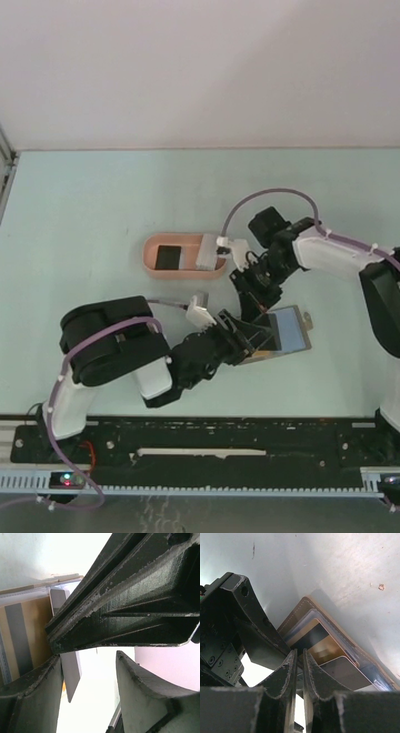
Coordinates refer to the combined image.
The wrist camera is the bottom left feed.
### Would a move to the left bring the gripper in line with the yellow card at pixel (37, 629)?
Yes

